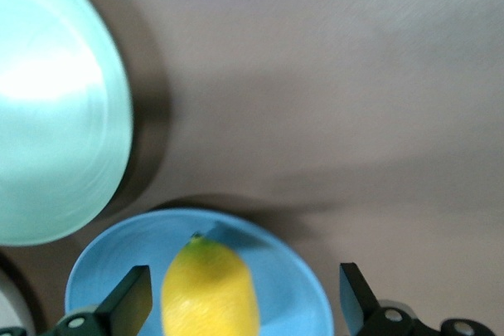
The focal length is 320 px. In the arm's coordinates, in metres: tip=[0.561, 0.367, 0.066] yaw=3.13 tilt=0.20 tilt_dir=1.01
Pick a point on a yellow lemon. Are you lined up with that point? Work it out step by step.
Yellow lemon: at (209, 291)
Where the gripper would land: (261, 208)
Offset right in the image ≈ -0.026 m
Offset up in the image ≈ -0.030 m
Image right, in the arm's axes = (cos(yaw), sin(yaw)) = (cos(3.13), sin(3.13)) = (-1.000, 0.012)
Image up, in the arm's axes = (-sin(yaw), cos(yaw)) = (-0.012, -1.000)
Move = offset right * image right + offset up * image up = -0.026 * (-1.000, 0.012) + (-0.030) * (-0.012, -1.000) = (0.026, 0.030) m
Goal = tip + move = (0.561, 0.367) + (0.026, 0.030) = (0.587, 0.397) m
Distance to move = sqrt(0.026^2 + 0.030^2) = 0.040 m
Lined up (within 0.02 m)? 0.040 >= 0.02, so no
